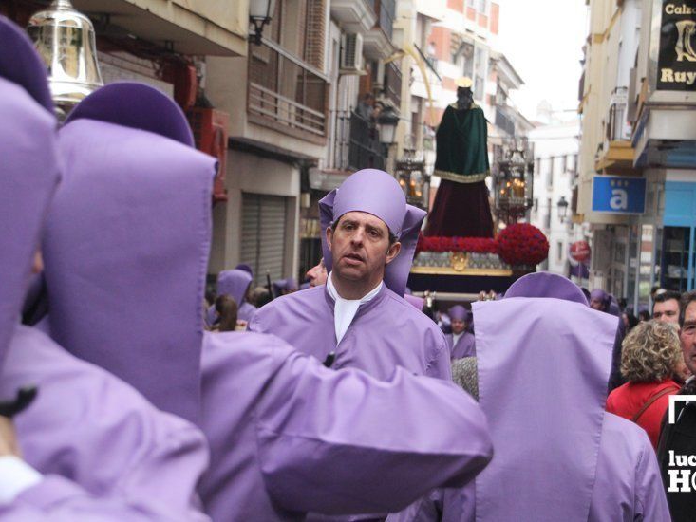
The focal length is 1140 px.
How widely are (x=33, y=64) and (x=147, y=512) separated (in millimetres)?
622

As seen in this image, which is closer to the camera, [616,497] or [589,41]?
[616,497]

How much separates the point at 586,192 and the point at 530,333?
2986 cm

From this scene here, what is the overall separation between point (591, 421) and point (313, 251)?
81.2ft

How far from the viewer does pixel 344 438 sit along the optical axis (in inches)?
72.6

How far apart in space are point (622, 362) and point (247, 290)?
7.82 m

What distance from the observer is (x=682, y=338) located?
15.5 feet

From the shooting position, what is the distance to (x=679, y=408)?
454 centimetres

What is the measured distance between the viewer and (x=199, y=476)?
4.97 feet

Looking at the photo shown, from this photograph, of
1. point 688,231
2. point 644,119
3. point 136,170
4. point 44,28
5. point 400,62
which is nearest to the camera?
point 136,170

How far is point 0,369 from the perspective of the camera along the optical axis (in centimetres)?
145

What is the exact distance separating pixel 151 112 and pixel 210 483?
634 mm

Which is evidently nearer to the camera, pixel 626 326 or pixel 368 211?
pixel 368 211

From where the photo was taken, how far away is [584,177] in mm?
33991

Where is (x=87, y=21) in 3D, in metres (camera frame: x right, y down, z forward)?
(-1.08, -1.00, 4.77)

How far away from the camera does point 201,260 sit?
1.77 m

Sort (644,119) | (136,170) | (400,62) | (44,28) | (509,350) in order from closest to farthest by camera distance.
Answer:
(136,170) → (509,350) → (44,28) → (644,119) → (400,62)

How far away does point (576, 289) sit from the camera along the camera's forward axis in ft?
12.7

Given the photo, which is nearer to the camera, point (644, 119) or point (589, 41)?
point (644, 119)

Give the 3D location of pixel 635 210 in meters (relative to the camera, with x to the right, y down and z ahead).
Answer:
(6.05, -1.07, 23.94)

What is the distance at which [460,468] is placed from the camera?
1873 mm

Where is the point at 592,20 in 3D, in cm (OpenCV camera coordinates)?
(761, -751, 3552)

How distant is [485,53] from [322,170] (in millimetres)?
45629
